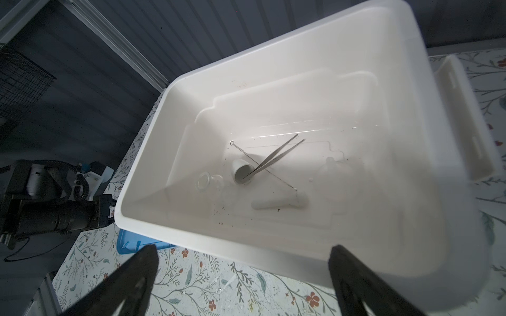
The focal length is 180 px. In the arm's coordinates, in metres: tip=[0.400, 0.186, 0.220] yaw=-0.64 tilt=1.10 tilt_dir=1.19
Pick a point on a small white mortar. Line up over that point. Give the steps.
Small white mortar: at (240, 169)
Going straight down, the gripper lands at: (265, 259)
Gap right in the image ~ -0.089 m
Gap up in the image ~ 0.150 m
Image right, in the arm's axes = (cos(yaw), sin(yaw)) = (cos(-0.64), sin(-0.64)) = (0.802, -0.597)
Image up, in the arm's axes = (-sin(yaw), cos(yaw)) = (0.597, 0.802)
Move = gap right * image right + gap up * image up = -0.089 * (0.802, -0.597) + 0.150 * (0.597, 0.802) = (0.018, 0.173) m
Goal = tip + move = (0.400, 0.186) + (0.018, 0.173) = (0.418, 0.359) m
Distance to move = sqrt(0.018**2 + 0.173**2) = 0.174 m
Lined up before moving (within 0.02 m)? 0.174 >= 0.02, so no
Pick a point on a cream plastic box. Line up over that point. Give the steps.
Cream plastic box: at (301, 60)
Going straight down, the gripper lands at: (265, 259)
Gap right in the image ~ 0.058 m
Gap up in the image ~ 0.208 m
Image right, in the arm's axes = (cos(yaw), sin(yaw)) = (cos(-0.64), sin(-0.64)) = (0.802, -0.597)
Image up, in the arm's axes = (-sin(yaw), cos(yaw)) = (0.597, 0.802)
Move = gap right * image right + gap up * image up = 0.058 * (0.802, -0.597) + 0.208 * (0.597, 0.802) = (0.171, 0.132) m
Goal = tip + move = (0.400, 0.186) + (0.171, 0.132) = (0.571, 0.318) m
Distance to move = sqrt(0.171**2 + 0.132**2) = 0.216 m
Lined up before moving (within 0.02 m)? 0.216 >= 0.02, so no
